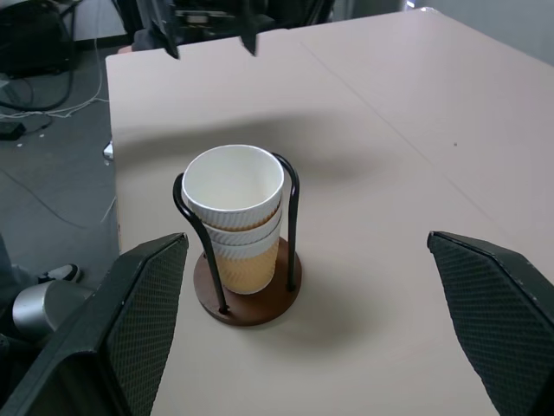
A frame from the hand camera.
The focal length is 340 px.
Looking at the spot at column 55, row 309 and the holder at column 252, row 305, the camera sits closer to the holder at column 252, row 305.
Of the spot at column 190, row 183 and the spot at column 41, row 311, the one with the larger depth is the spot at column 41, row 311.
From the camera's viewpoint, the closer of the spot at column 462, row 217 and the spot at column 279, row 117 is the spot at column 462, row 217.
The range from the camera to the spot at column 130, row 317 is 6 cm.
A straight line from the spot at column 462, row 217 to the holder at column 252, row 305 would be 25 cm long.
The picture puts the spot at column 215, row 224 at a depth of 22 cm.
